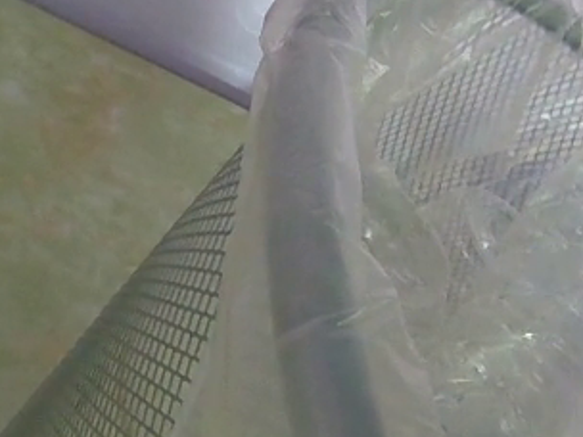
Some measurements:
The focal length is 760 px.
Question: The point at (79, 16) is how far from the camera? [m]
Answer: Approximately 0.55 m.

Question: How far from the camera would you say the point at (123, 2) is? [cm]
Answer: Approximately 55 cm.

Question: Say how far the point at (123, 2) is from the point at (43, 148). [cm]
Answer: Approximately 15 cm.

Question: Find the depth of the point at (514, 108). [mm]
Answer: Approximately 234 mm.

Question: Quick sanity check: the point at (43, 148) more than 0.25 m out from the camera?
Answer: Yes.

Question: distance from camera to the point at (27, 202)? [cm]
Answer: Approximately 42 cm.

